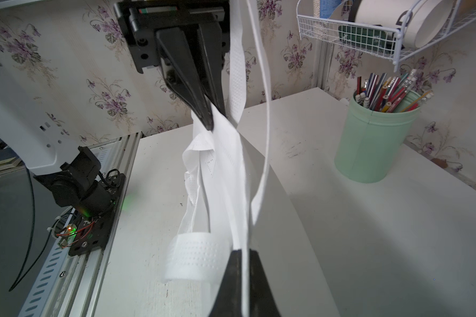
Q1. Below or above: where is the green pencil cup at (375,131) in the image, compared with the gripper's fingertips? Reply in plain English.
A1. In the image, the green pencil cup at (375,131) is above the gripper's fingertips.

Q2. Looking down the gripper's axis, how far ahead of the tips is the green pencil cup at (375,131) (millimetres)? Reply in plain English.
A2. Moving straight along its axis, the tool tip reaches the level of the green pencil cup at (375,131) after 232 millimetres.

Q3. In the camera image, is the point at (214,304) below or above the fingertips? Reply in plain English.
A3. The point at (214,304) appears below the fingertips in the camera image.

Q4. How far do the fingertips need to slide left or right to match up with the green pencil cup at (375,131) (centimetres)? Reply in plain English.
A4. The arm's lateral step to align the jaws with the green pencil cup at (375,131) is 22.7 centimetres to the right.

